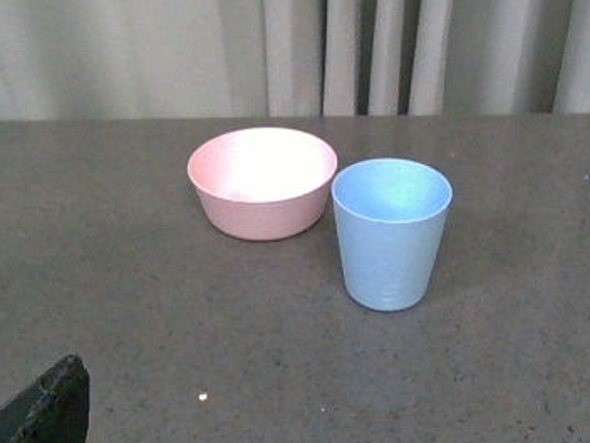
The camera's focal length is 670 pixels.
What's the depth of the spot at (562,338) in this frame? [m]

0.421 m

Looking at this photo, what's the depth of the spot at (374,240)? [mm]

407 mm

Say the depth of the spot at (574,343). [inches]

16.4 in

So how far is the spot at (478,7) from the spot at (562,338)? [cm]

37.0 cm

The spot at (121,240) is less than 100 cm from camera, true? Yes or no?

Yes

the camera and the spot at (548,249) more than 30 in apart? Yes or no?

No

